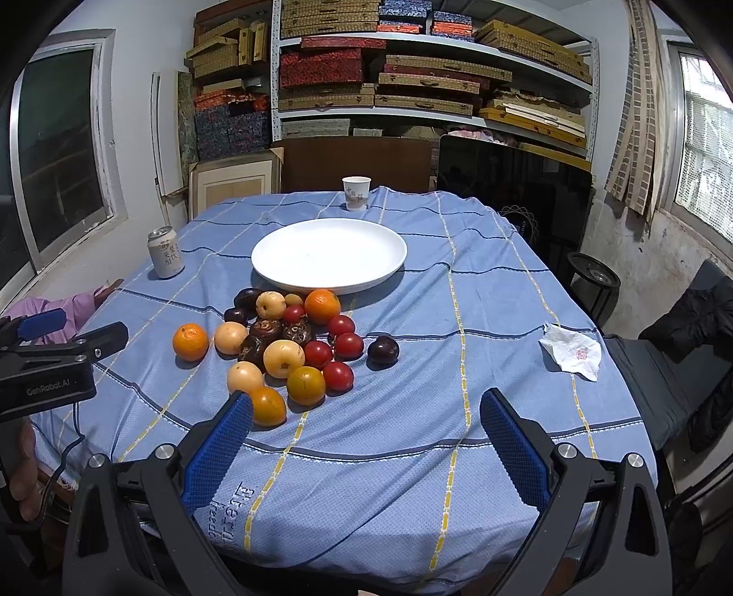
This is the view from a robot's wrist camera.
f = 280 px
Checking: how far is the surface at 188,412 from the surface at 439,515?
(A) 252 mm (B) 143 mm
(A) 252 mm
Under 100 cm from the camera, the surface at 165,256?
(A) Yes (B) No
(A) Yes
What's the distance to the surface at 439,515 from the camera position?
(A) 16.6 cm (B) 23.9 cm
(A) 16.6 cm
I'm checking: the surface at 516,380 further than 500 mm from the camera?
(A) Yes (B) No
(B) No
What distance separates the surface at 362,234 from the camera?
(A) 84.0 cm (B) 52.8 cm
(B) 52.8 cm
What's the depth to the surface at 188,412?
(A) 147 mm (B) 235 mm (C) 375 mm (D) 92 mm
(B) 235 mm
